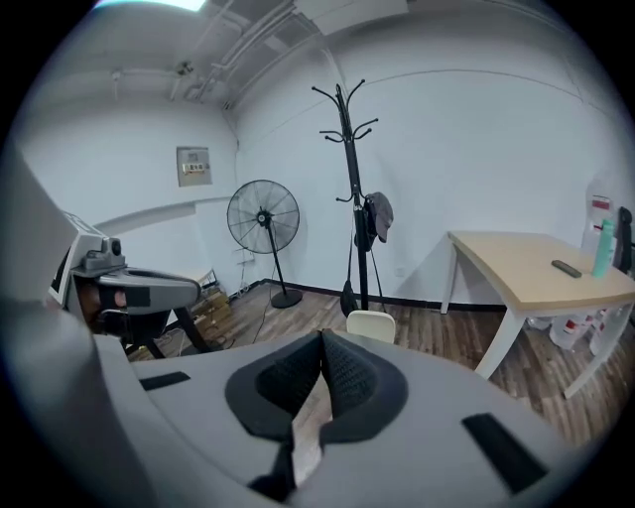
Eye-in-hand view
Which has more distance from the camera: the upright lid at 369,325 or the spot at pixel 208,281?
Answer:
the spot at pixel 208,281
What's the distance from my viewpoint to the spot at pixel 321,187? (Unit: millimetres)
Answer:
about 1503 mm
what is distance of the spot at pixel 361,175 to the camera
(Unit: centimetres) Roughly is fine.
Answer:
about 127 cm
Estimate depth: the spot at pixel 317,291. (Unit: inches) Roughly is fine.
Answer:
about 78 in
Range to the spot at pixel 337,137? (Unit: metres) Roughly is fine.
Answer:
about 1.24 m
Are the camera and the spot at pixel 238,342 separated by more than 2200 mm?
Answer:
no
